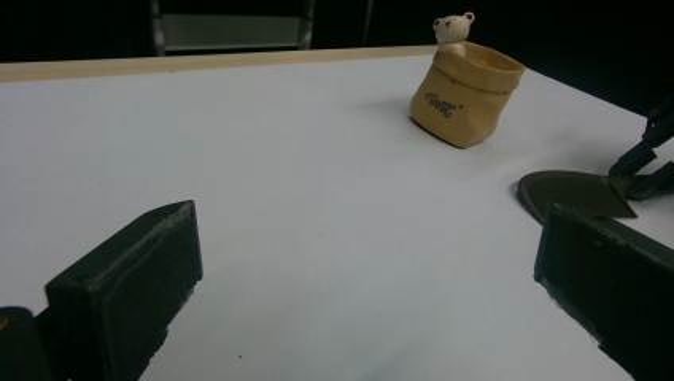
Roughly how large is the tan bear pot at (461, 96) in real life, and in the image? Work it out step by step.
Actual span ≈ 10.2 cm
Opposite edges: (440, 138), (487, 48)
Apparent span = sqrt((487 - 440)^2 + (138 - 48)^2) = 102 px
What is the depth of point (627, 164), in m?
0.319
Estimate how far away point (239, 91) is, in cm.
33.5
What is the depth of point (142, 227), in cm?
7.1
